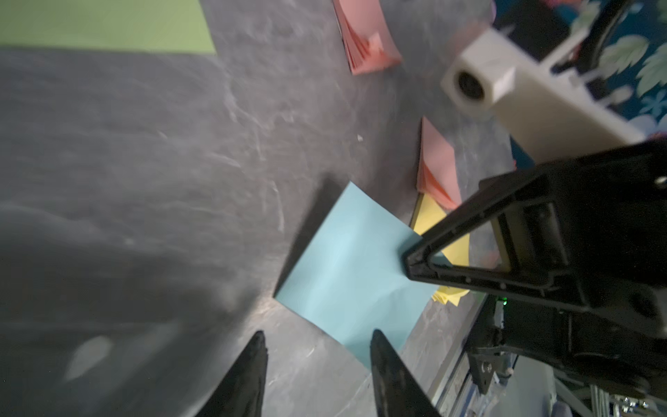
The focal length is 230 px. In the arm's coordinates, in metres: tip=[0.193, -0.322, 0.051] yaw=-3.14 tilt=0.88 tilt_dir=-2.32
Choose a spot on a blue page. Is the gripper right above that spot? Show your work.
Blue page: at (348, 288)
Spot straight below the gripper: (277, 318)
Gap right in the picture: about 0.037 m
Gap up in the picture: about 0.012 m
Picture right, in the arm's axes = (cos(yaw), sin(yaw)) = (cos(-3.14), sin(-3.14)) = (-1.000, -0.002)
Picture up, in the arm's axes = (-sin(yaw), cos(yaw)) = (0.002, -1.000)
Move = gap right * picture right + gap up * picture up = 0.037 * (-1.000, -0.002) + 0.012 * (0.002, -1.000) = (-0.037, -0.012) m
New position = tip + move = (0.193, -0.322) + (-0.037, -0.012) = (0.156, -0.334) m
Distance to move = sqrt((-0.037)^2 + (-0.012)^2) = 0.039 m
Lined up (within 0.02 m)? 0.039 >= 0.02, so no
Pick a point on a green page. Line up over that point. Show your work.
Green page: at (109, 25)
Spot straight below the gripper: (277, 318)
Gap right in the picture: about -0.076 m
Gap up in the picture: about 0.114 m
Picture right, in the arm's axes = (cos(yaw), sin(yaw)) = (cos(-3.14), sin(-3.14)) = (-1.000, -0.002)
Picture up, in the arm's axes = (-sin(yaw), cos(yaw)) = (0.002, -1.000)
Move = gap right * picture right + gap up * picture up = -0.076 * (-1.000, -0.002) + 0.114 * (0.002, -1.000) = (0.076, -0.114) m
New position = tip + move = (0.193, -0.322) + (0.076, -0.114) = (0.269, -0.436) m
Distance to move = sqrt(0.076^2 + (-0.114)^2) = 0.137 m
Already lined up (within 0.02 m)? 0.137 >= 0.02, so no
